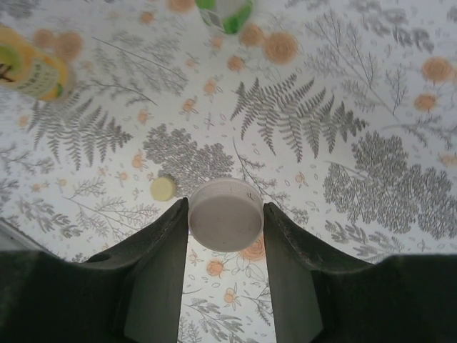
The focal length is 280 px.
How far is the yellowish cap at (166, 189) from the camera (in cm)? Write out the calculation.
Real size: about 3.2 cm
Edge pixels: (150, 189), (176, 189)
Size in pixels = 176 - 150 = 26 px
Distance from the camera = focal length * real size / size in pixels = 280 * 3.2 / 26 = 34.5 cm
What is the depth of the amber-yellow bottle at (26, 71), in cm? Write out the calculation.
Real size: about 5.5 cm
Edge pixels: (15, 90), (41, 49)
Size in pixels = sqrt((41 - 15)^2 + (90 - 49)^2) = 49 px
Distance from the camera = focal length * real size / size in pixels = 280 * 5.5 / 49 = 31.4 cm
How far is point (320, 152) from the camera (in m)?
0.325
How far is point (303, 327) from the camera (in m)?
0.072
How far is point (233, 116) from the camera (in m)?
0.344
